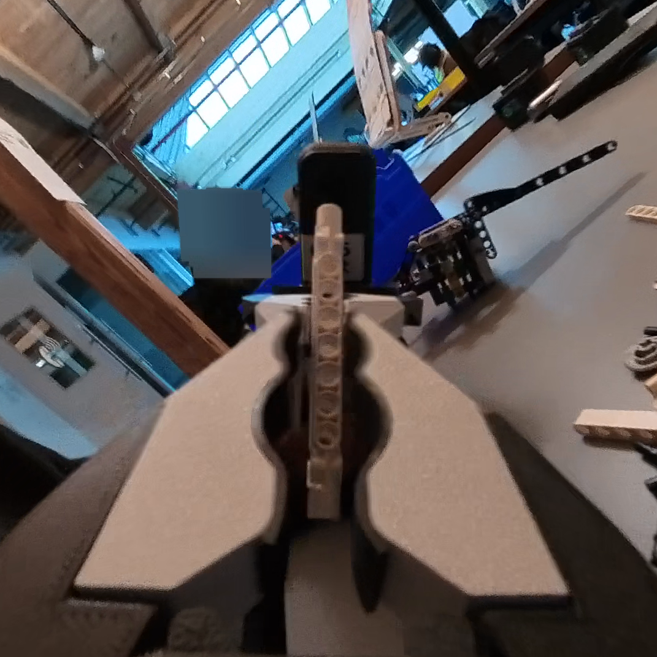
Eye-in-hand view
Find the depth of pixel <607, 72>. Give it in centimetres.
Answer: I'd say 55.7cm.
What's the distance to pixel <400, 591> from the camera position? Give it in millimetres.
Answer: It's about 69mm away.
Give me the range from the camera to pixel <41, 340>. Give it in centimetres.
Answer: 469.1cm, roughly.
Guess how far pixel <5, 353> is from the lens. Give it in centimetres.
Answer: Around 428.4cm.
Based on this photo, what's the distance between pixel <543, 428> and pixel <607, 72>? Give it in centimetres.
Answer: Roughly 51.4cm in a straight line.
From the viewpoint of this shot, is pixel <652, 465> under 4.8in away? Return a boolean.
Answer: false
